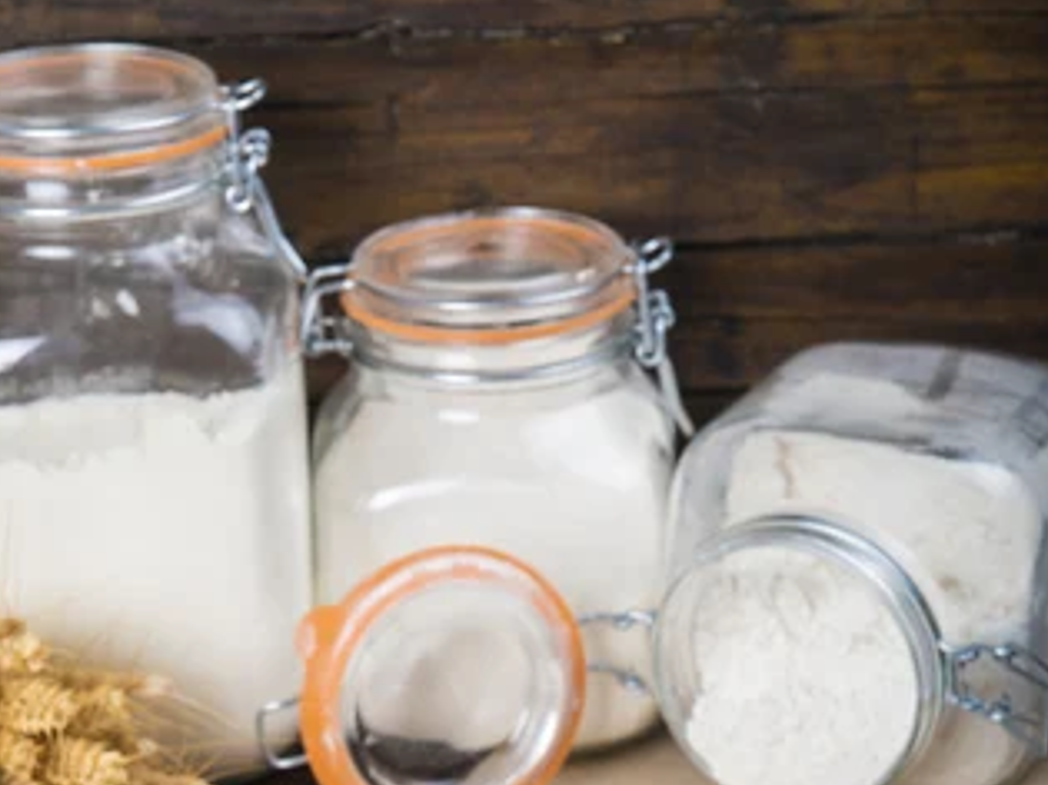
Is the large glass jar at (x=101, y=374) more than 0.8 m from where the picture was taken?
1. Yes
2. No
1
